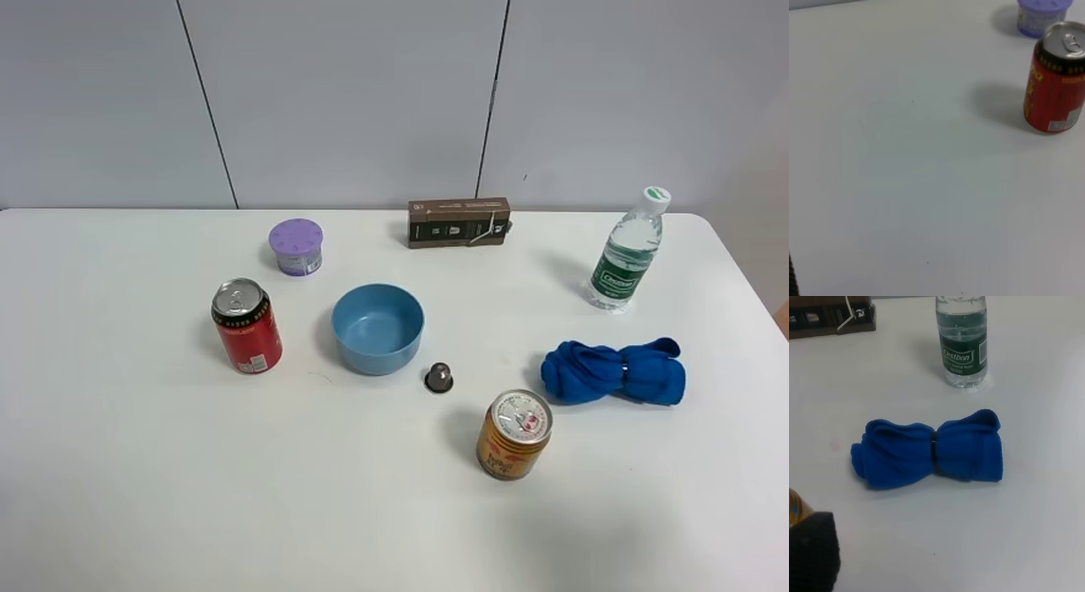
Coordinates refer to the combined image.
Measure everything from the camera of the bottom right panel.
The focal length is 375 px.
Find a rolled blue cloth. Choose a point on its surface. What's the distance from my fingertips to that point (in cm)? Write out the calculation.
Where the fingertips would meet: at (995, 537), depth: about 12.0 cm
Rolled blue cloth: at (931, 455), depth: about 39.9 cm
Ahead = object depth - fingertip depth = 39.9 - 12.0 = 27.9 cm
Right of the fingertips: about -6.3 cm
Down from the fingertips: about -1.8 cm
Straight-line distance = sqrt(ahead^2 + right^2 + down^2) = sqrt(27.9^2 + (-6.3)^2 + (-1.8)^2) = 28.7 cm
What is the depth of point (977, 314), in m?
0.432
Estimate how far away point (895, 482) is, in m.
0.404
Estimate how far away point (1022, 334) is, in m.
0.594
